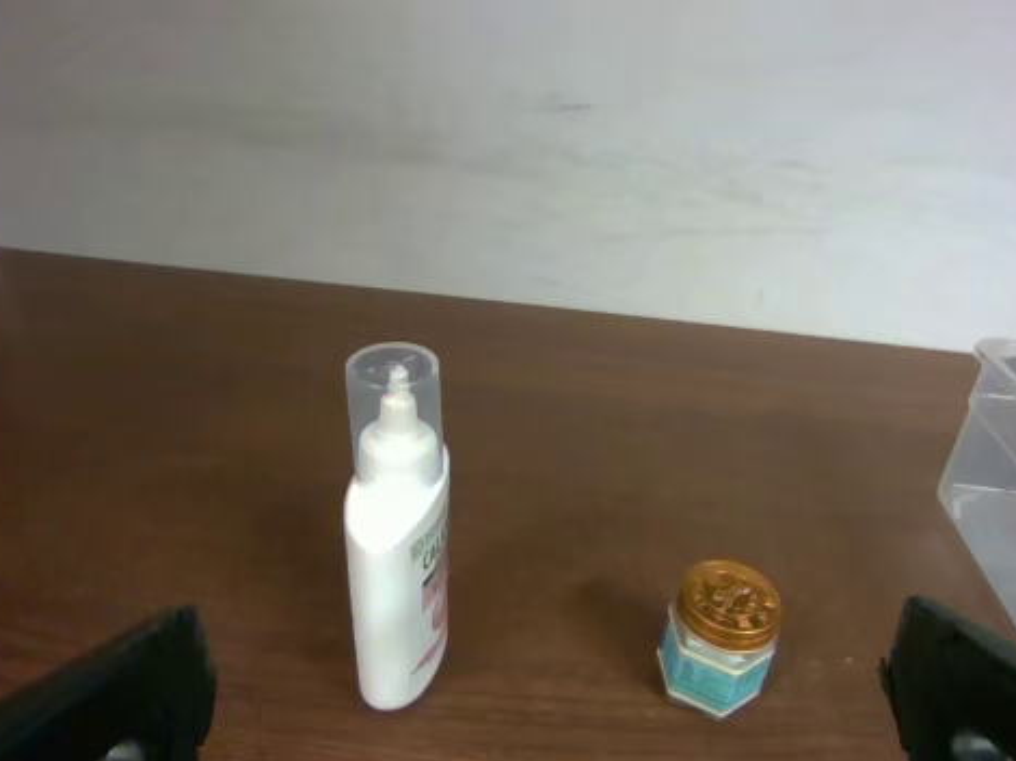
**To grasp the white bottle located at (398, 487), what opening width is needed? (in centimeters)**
3 centimeters

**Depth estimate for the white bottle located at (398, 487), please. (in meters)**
0.23 meters

